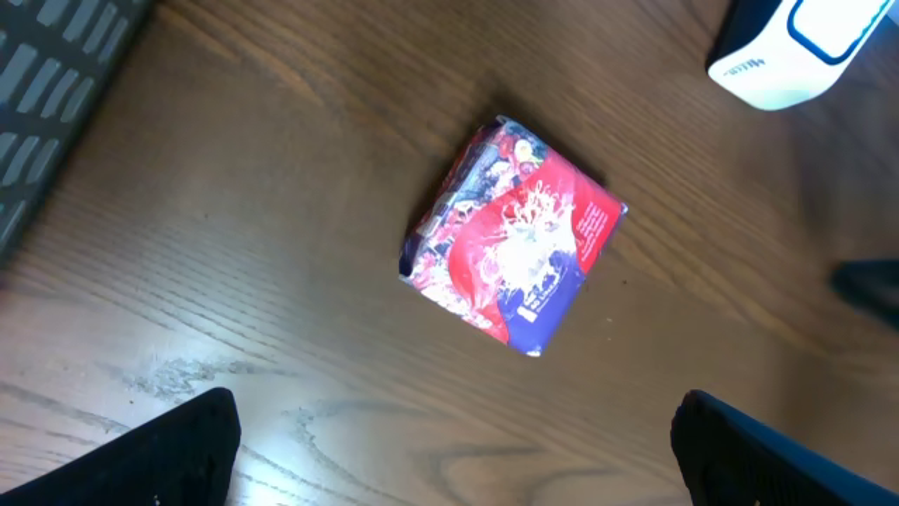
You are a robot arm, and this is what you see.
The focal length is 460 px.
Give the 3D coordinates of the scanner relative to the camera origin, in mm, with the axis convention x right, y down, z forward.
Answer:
(272, -161, 359)
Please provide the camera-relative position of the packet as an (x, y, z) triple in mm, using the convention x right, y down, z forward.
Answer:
(40, -15, 300)
